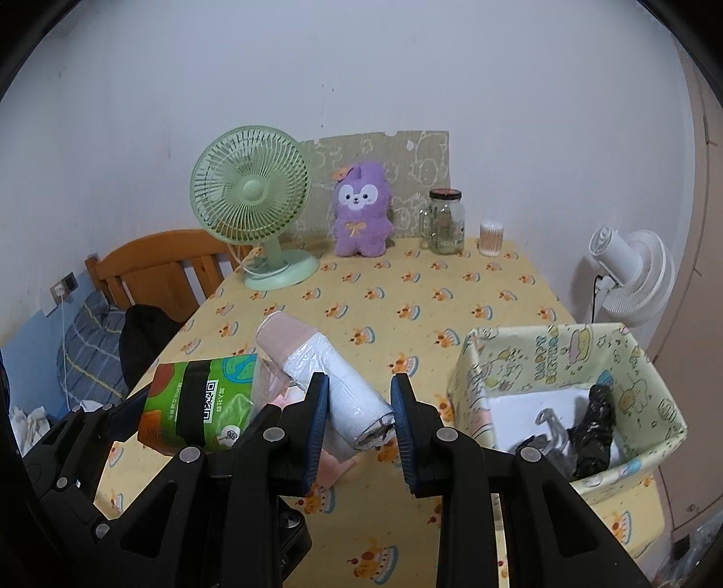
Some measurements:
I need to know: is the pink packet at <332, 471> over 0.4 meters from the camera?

no

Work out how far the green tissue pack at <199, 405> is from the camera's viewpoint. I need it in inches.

around 4.5 inches

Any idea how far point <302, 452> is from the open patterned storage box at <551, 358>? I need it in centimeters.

around 25.7 centimeters

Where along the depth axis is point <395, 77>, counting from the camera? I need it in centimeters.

around 47.4 centimeters

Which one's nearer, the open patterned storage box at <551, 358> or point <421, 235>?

the open patterned storage box at <551, 358>

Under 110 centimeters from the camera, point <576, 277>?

yes

